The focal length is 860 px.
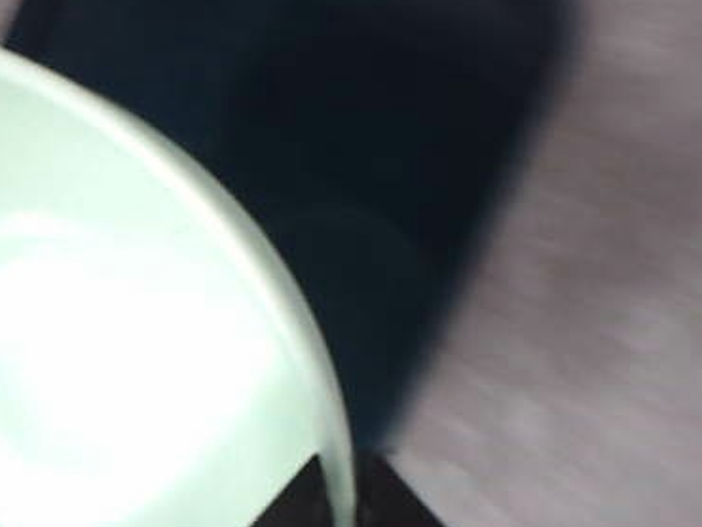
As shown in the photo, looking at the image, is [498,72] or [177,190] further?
[498,72]

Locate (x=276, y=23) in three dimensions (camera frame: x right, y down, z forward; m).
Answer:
(-0.022, -0.071, 0.255)

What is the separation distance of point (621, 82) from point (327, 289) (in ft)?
0.334

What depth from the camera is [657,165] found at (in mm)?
242

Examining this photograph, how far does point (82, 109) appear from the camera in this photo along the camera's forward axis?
10.4 cm

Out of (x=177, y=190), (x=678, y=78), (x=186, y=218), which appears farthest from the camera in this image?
(x=678, y=78)

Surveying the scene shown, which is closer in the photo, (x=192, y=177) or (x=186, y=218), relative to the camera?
(x=192, y=177)

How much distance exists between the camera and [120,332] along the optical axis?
0.153 metres

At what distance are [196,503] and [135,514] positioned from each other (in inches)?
0.55

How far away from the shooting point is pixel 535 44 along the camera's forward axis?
24.2 cm

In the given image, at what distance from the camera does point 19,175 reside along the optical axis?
0.460 ft

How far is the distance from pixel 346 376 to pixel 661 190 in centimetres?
10.3

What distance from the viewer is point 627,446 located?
9.57 inches

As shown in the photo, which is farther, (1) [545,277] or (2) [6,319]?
(1) [545,277]

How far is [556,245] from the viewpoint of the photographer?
24.6 centimetres

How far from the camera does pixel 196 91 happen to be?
259 mm

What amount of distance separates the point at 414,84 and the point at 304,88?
32mm

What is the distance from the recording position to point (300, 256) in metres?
0.253

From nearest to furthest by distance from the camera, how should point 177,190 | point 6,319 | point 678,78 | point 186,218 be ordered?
point 177,190
point 186,218
point 6,319
point 678,78

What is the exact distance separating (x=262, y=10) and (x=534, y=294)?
0.116 m

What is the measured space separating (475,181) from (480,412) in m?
0.067

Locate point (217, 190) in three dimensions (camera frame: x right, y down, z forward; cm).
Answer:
(-1.7, -0.9, 10.6)

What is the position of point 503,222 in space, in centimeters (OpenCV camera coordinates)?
(4.4, -1.2, 24.8)
